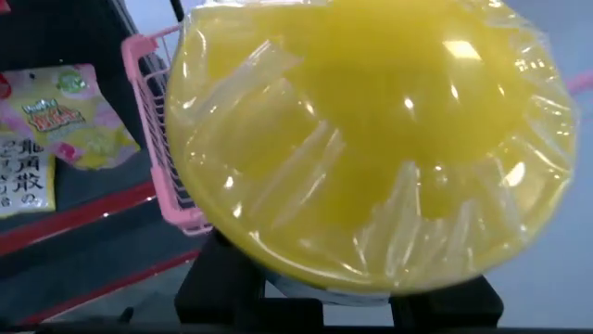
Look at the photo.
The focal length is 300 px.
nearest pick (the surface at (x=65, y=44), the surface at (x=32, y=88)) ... the surface at (x=32, y=88)
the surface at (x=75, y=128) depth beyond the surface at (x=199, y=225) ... 14.6cm
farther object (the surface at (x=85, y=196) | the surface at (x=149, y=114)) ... the surface at (x=85, y=196)
